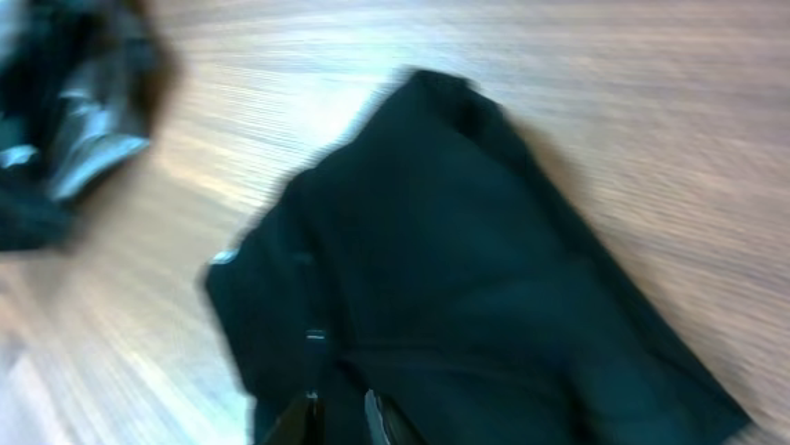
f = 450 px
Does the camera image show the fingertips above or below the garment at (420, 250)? Below
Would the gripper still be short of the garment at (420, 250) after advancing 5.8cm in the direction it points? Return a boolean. True
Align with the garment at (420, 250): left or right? right
